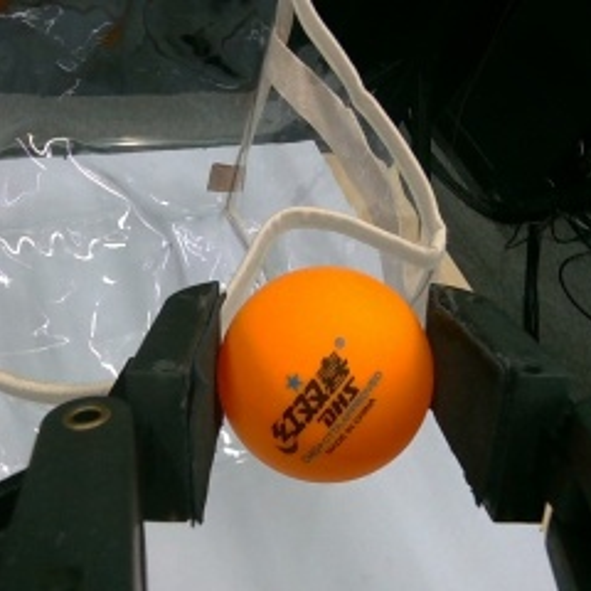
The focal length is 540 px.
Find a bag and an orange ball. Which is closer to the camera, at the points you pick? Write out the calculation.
Bag: at (134, 148), depth ≈ 46.0 cm
Orange ball: at (326, 358), depth ≈ 8.6 cm
Comparison: 8.6 < 46.0
Closer: orange ball
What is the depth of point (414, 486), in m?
0.369
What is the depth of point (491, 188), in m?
1.589
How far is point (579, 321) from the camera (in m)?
1.436
